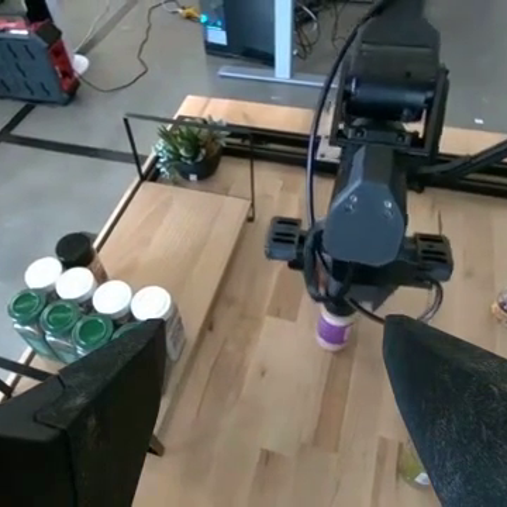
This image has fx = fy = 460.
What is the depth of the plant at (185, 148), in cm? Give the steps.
Actual size ≈ 12.3 cm
Opposite edges: (156, 154), (224, 141)
Apparent size = √((224 − 156)² + (154 − 141)²) = 69 px
Depth = focal length × actual size ÷ apparent size = 460 × 12.3 ÷ 69 = 82.0 cm
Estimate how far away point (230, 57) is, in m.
2.692
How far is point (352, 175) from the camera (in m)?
0.329
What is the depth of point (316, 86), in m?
2.396
